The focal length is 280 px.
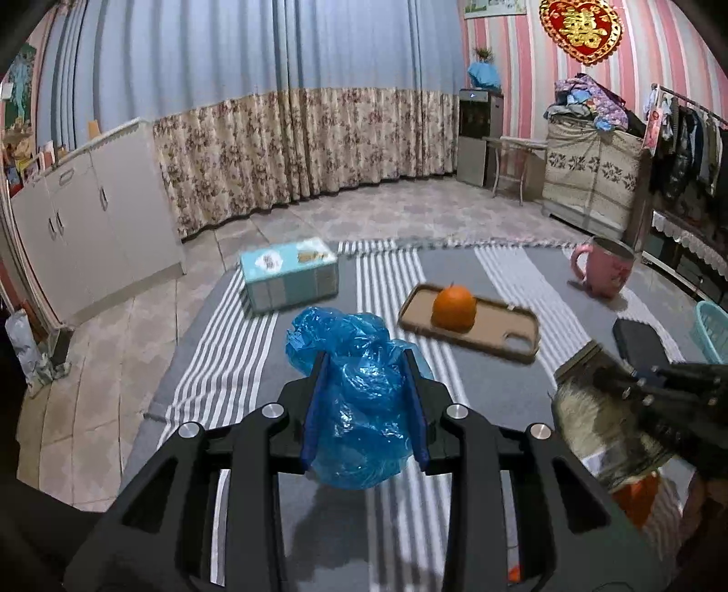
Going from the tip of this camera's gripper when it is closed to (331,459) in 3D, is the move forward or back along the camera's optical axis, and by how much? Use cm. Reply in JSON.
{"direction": "back", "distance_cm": 4.0}

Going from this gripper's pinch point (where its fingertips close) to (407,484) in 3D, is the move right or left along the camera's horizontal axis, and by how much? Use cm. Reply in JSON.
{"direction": "right", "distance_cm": 2.9}

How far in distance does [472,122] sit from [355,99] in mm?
1189

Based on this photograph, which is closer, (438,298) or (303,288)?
(438,298)

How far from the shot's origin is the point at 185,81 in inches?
48.34

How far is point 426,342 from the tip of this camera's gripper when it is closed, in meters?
0.15

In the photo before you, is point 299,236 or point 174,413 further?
point 299,236

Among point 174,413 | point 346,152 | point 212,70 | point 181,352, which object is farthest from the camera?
point 346,152

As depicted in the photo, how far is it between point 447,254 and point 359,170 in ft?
7.34

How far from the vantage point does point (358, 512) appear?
0.14m

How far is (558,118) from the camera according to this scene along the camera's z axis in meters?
1.42

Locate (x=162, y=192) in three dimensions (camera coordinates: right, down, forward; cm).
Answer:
(-113.2, -54.2, 121.6)

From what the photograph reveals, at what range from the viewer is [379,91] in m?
2.04

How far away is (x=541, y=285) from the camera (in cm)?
32.6

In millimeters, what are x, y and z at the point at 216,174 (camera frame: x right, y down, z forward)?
(-1072, -838, 1726)

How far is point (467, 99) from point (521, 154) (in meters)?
0.77

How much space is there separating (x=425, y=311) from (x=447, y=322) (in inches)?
1.39

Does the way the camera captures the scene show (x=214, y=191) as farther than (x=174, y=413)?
Yes

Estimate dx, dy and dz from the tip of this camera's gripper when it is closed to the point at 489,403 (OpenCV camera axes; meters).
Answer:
(0.103, 0.058, 0.069)

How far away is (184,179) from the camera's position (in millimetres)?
1575

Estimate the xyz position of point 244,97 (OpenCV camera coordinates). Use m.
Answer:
(-0.850, -1.371, 1.533)

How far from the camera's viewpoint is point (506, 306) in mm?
288

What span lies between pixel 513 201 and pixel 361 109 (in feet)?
5.13

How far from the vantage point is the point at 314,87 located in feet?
5.80

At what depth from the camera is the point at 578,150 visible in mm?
1396

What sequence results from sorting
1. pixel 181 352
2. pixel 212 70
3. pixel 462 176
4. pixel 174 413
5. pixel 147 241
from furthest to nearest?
pixel 462 176, pixel 212 70, pixel 147 241, pixel 181 352, pixel 174 413

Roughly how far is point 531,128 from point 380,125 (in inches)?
57.88
